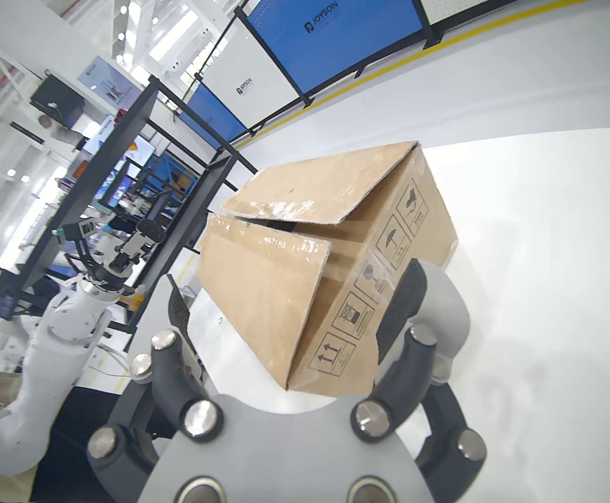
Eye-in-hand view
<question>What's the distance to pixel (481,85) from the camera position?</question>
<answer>~1.210 m</answer>
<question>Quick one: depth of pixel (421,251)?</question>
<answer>~0.247 m</answer>
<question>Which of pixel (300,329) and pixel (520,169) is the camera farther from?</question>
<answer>pixel (520,169)</answer>
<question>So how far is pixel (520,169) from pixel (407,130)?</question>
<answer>~1.373 m</answer>
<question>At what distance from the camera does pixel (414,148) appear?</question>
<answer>~0.207 m</answer>
